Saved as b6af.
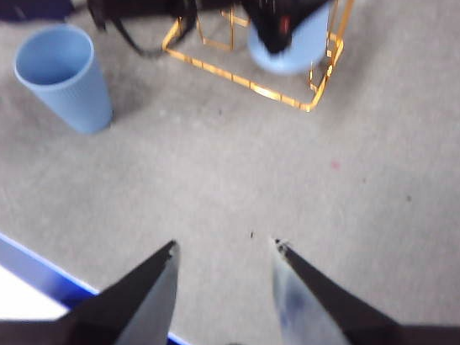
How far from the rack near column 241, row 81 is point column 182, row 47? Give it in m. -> 0.101
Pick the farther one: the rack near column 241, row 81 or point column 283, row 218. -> rack near column 241, row 81
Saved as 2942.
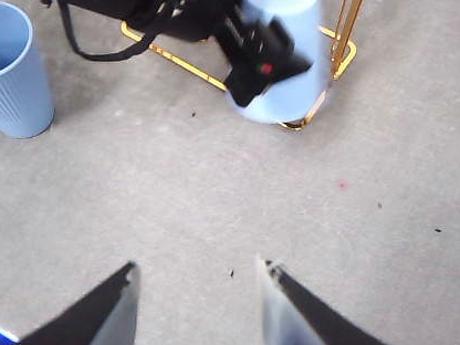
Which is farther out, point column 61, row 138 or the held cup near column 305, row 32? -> point column 61, row 138
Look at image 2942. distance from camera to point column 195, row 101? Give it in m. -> 0.502
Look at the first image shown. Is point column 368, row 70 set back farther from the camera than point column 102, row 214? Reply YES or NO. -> YES
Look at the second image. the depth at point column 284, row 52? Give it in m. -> 0.333
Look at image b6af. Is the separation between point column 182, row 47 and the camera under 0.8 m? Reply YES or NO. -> YES
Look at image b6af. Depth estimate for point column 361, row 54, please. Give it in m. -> 0.525
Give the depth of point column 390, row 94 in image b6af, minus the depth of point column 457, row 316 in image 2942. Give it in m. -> 0.080
